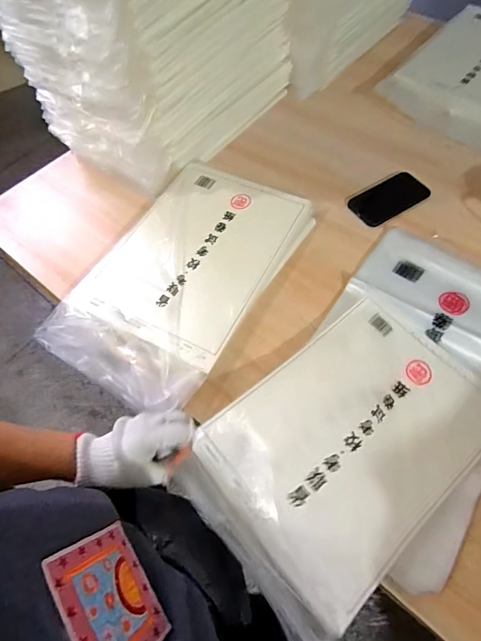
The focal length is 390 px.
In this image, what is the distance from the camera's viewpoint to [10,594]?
0.659ft

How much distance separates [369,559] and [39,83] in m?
0.871

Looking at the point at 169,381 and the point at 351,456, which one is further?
the point at 169,381

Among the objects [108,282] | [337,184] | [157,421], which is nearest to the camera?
[157,421]

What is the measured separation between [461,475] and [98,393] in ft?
4.139

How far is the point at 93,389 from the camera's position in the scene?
57.50 inches

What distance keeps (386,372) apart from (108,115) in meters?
0.595

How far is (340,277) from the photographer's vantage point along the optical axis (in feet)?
2.211

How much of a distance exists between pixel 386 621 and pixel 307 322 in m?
0.986

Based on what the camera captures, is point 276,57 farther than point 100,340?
Yes

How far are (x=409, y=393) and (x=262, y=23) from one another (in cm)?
72.2

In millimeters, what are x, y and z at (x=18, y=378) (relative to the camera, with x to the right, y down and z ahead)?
(-862, 225, 1518)

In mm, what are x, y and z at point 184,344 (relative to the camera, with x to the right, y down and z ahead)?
(-84, 36, 592)

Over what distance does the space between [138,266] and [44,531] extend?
483 millimetres

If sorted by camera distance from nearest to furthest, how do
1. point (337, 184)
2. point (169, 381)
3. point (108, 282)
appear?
point (169, 381) → point (108, 282) → point (337, 184)

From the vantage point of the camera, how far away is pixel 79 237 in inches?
30.06

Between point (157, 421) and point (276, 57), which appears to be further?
point (276, 57)

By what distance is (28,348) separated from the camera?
5.195 ft

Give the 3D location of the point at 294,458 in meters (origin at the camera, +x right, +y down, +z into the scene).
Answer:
(0.068, 0.176, 0.496)

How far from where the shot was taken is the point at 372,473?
504 mm

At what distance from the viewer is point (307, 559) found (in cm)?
44.0

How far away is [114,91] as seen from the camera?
22.16 inches

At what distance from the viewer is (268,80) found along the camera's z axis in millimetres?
864
